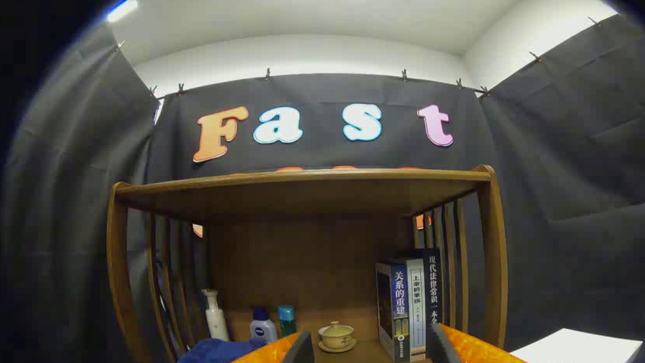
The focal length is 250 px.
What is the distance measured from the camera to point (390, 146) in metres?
1.13

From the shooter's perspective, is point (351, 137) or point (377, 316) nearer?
point (377, 316)

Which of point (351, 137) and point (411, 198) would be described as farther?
point (351, 137)

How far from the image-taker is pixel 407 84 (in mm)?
1287

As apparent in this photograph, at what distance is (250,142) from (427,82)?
3.421 ft

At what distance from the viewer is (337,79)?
1264mm

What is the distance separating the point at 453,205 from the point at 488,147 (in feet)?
3.44

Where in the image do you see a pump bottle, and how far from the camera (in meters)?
[215,315], 0.443 meters

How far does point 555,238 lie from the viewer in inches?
27.33

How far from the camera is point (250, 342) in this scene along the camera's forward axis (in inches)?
14.52

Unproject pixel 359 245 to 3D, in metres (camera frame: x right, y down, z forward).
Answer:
(0.084, 0.170, 0.568)

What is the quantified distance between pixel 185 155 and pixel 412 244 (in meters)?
1.07

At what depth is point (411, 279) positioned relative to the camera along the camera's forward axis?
0.39m

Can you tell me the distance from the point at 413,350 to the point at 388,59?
1902mm

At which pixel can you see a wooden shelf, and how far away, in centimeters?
[306, 188], 31.6 centimeters

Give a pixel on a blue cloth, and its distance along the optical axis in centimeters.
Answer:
[213, 356], 31.5 centimeters

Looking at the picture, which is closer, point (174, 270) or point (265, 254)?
point (174, 270)

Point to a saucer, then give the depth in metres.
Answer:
(343, 350), 0.417 metres

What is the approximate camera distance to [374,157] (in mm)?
1108

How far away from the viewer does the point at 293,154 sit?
1094mm

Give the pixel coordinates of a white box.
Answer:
(581, 350)

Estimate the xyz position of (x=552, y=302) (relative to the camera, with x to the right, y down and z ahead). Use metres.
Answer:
(0.938, 0.522, 0.600)
